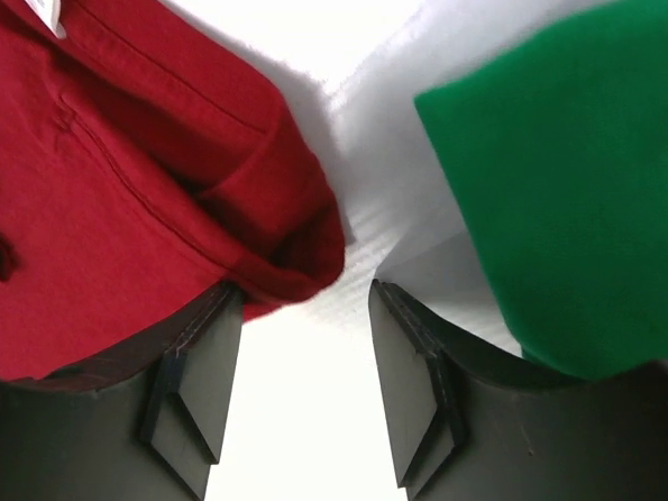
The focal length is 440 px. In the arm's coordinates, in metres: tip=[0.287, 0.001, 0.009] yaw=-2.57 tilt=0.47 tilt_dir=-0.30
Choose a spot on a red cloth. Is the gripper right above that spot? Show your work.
Red cloth: pixel (135, 170)
Spot straight below the gripper: (297, 285)
Error right in the picture ≈ -0.047 m
Error up in the picture ≈ 0.040 m
Picture right, in the arm's axes = (cos(yaw), sin(yaw)) = (cos(-2.57), sin(-2.57)) = (-0.841, -0.541)
Picture up, in the arm's axes = (-sin(yaw), cos(yaw)) = (0.541, -0.841)
Move = error right × picture right + error up × picture up = -0.047 × (-0.841, -0.541) + 0.040 × (0.541, -0.841) = (0.061, -0.008) m
Goal = tip + move = (0.287, 0.001) + (0.061, -0.008) = (0.348, -0.007) m
Distance to move = √(0.061² + (-0.008)²) = 0.062 m
Lined up (within 0.02 m)? 0.062 ≥ 0.02, so no
